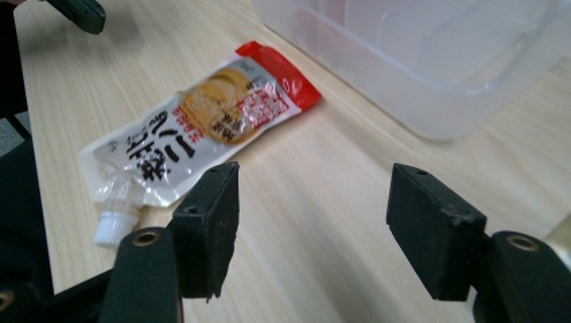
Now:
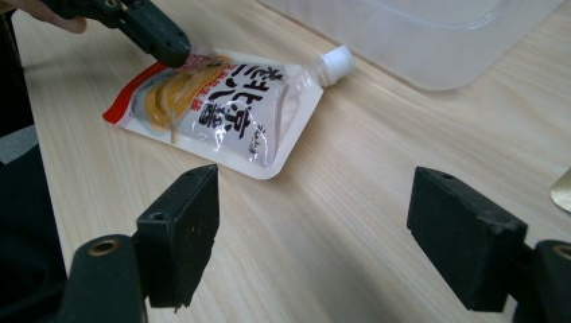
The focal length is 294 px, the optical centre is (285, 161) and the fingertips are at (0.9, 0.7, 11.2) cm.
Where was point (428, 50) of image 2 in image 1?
[428, 105]
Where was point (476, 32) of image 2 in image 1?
[473, 97]
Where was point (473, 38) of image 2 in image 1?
[471, 102]
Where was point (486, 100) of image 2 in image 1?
[480, 153]
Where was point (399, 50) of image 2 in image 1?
[400, 98]
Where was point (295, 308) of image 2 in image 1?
out of view
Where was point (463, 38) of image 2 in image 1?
[462, 101]
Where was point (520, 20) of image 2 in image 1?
[516, 80]
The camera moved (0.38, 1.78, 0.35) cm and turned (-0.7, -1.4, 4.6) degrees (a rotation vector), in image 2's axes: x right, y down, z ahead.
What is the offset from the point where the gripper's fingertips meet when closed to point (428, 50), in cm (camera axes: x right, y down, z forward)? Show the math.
Same point in image 1: (428, 105)
Lens distortion: small
Without the rotation = (428, 105) rotated by (0.7, 1.4, -4.6) degrees = (432, 89)
Parallax in y = 89 - 50 = 39 px
Pixels from centre = 89 - 161 = -72 px
Depth = (focal length * move down - pixels from centre * move ahead) / parallax = (294 * 1.78 - (-72) * 0.35) / 39 = (523.32 - (-25.2)) / 39 = 548.52 / 39 = 14.1 cm
Right of the camera: about 7.0 cm
Down from the camera: about -5.4 cm
Offset = (right, down, depth) - fingertips = (7.0, -5.4, 14.1) - (0.9, 0.7, 11.2) = (6.1, -6.1, 2.9) cm
Would closing now pinch that exact spot? no
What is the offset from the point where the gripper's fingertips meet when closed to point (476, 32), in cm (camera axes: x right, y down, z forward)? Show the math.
Same point in image 1: (473, 97)
Lens distortion: small
Without the rotation = (473, 97) rotated by (0.7, 1.4, -4.6) degrees = (478, 77)
Parallax in y = 77 - 32 = 45 px
Pixels from centre = 77 - 161 = -84 px
Depth = (focal length * move down - pixels from centre * move ahead) / parallax = (294 * 1.78 - (-84) * 0.35) / 45 = (523.32 - (-29.4)) / 45 = 552.72 / 45 = 12.3 cm
Right of the camera = (x - centre x) * depth / focal length = (476 - 285) * 12.3 / 294 = 8.0 cm
Down from the camera = (y - centre y) * depth / focal length = (32 - 161) * 12.3 / 294 = -5.4 cm
Offset = (right, down, depth) - fingertips = (8.0, -5.4, 12.3) - (0.9, 0.7, 11.2) = (7.1, -6.1, 1.1) cm
Would closing now pinch that exact spot? no
